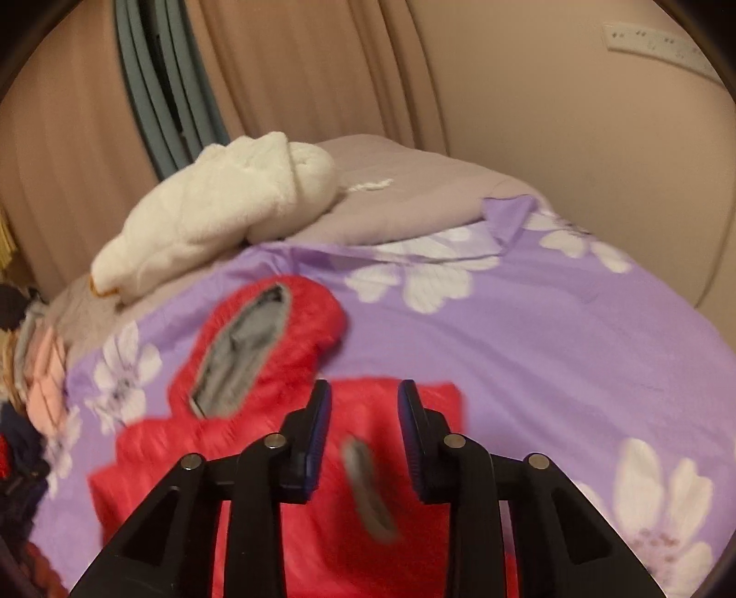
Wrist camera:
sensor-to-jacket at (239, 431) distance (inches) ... 7.6
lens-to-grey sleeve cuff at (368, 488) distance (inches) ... 5.8
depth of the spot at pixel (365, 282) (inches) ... 14.4
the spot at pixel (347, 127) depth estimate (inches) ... 37.6
